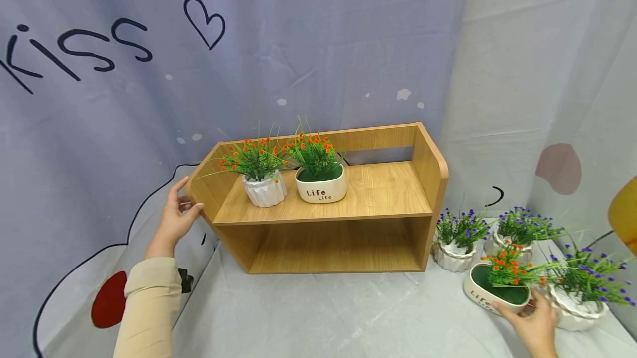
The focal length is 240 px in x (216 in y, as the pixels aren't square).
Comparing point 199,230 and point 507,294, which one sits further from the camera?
point 199,230

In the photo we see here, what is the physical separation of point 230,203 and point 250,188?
10.9 centimetres

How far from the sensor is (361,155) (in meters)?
0.65

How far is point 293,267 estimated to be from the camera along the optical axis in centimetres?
71.6

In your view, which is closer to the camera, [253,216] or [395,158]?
[253,216]

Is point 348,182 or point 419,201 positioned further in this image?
point 348,182

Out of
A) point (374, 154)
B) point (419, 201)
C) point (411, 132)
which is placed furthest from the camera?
point (374, 154)

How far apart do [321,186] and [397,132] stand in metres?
0.23

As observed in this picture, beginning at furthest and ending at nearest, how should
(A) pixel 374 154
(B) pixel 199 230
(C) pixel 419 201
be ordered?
(B) pixel 199 230 → (A) pixel 374 154 → (C) pixel 419 201

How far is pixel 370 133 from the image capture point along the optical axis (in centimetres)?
57.6

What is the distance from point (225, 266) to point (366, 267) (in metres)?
0.43

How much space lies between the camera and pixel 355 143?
23.63 inches

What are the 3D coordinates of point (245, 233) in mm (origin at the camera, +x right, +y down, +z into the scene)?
(-212, 165, 675)

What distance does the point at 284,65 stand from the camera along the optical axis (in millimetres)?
510

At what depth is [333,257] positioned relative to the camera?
0.72 m

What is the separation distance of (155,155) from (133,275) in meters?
0.37

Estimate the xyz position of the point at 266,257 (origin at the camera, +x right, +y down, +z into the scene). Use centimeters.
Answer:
(-17.2, 26.4, 75.6)

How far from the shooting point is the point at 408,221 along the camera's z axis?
2.587ft

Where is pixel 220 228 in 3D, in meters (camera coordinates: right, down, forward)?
(-0.243, 0.127, 0.586)

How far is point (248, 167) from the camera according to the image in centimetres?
50.7

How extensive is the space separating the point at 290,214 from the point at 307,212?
0.04 meters

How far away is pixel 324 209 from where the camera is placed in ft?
1.77

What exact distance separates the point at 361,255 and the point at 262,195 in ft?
1.19
